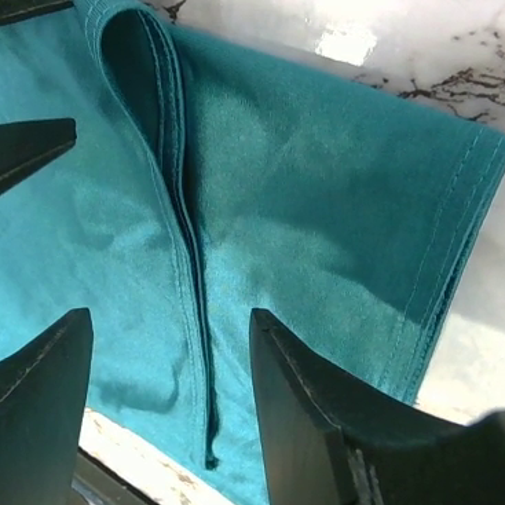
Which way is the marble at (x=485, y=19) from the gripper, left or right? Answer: right
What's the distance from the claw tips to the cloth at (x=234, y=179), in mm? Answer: ~47 millimetres
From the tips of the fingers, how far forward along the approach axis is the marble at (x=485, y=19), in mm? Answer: ~18 millimetres
